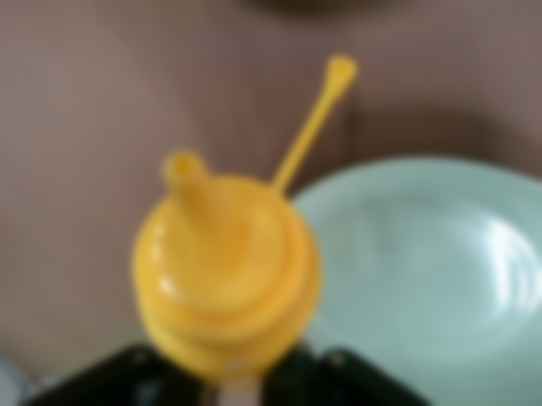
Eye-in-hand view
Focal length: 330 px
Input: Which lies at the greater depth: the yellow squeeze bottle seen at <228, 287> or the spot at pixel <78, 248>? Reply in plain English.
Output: The spot at pixel <78, 248> is further away.
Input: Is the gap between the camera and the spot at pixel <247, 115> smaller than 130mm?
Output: no
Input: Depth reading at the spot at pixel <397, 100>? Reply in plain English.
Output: Close to 166mm.
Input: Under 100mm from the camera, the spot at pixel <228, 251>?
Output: yes
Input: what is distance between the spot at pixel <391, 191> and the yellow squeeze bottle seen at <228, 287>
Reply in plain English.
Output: I get 137mm.
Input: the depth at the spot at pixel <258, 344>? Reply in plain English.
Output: The camera is 80mm from the spot at pixel <258, 344>.
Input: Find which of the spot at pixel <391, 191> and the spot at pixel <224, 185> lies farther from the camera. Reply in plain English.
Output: My answer is the spot at pixel <391, 191>.
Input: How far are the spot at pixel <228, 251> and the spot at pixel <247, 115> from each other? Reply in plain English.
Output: ~140mm
